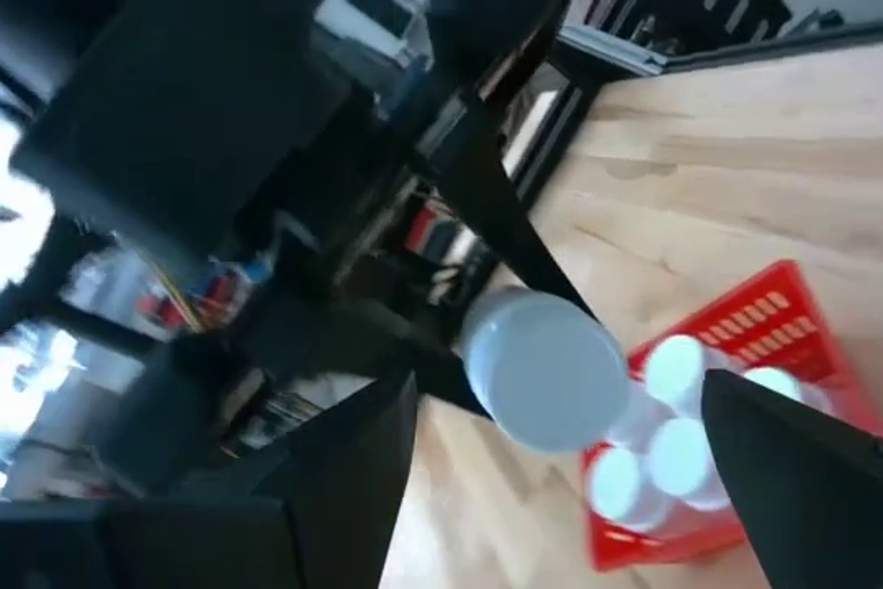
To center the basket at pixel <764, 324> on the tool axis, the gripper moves 4.9 inches to the right and 2.1 inches down.
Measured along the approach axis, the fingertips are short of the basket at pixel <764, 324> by 6.5 inches.
